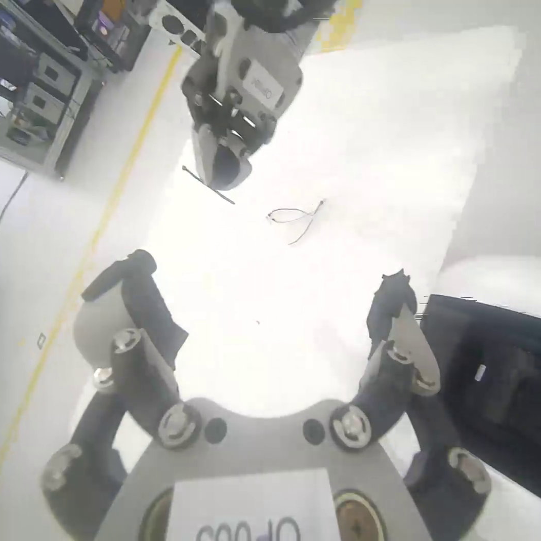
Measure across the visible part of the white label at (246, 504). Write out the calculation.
Actual size ≈ 3.3 cm
Edge pixels: (172, 504), (333, 504)
Size in the image = 333 - 172 = 161 px
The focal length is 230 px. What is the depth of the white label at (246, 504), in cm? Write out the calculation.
Depth = focal length * actual size / size in the image = 230 * 3.3 / 161 = 4.7 cm
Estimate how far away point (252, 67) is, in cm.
15.7
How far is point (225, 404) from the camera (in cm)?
38.7
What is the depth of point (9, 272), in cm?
266.0
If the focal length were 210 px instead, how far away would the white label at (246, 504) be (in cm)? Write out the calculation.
Depth = focal length * actual size / size in the image = 210 * 3.3 / 161 = 4.3 cm
